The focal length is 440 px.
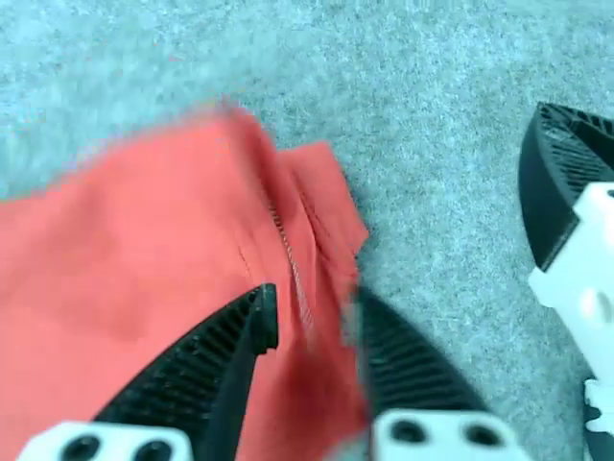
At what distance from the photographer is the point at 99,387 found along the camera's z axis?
0.188m

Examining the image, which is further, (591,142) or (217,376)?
(591,142)

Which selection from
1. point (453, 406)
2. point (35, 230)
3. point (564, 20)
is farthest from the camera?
point (564, 20)

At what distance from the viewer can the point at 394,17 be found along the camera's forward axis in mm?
234

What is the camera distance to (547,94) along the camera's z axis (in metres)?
0.244

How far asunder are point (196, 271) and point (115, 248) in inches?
1.48

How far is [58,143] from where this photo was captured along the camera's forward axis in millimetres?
199

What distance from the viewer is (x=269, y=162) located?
207mm

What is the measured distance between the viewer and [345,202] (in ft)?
0.692

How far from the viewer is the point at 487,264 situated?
0.744ft

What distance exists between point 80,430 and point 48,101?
0.569 feet

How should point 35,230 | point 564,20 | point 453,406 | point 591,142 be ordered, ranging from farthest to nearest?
point 564,20
point 35,230
point 591,142
point 453,406

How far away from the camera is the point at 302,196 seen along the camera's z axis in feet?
0.678

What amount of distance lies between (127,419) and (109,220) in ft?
0.442

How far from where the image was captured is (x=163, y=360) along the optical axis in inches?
3.75

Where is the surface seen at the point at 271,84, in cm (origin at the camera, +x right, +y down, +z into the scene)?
(-1.2, -7.0, 21.7)

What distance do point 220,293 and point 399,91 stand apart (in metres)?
0.138

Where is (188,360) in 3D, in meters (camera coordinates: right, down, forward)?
(-0.023, 0.030, 0.096)

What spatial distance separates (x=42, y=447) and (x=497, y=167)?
0.229 metres

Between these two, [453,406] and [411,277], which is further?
[411,277]

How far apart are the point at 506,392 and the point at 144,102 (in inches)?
9.04

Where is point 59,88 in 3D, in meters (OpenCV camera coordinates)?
(-0.108, -0.063, 0.201)
